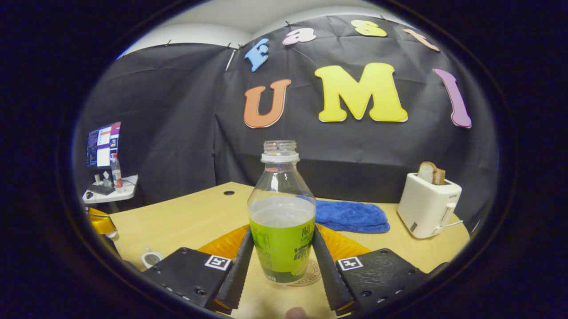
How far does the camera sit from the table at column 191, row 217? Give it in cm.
40.9

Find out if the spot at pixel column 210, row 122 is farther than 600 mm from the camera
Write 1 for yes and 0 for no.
1

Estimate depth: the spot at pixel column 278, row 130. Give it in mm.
678

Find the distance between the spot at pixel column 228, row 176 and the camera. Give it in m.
0.966

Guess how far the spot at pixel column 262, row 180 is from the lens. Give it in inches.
4.5

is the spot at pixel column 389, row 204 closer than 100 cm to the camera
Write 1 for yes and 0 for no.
1

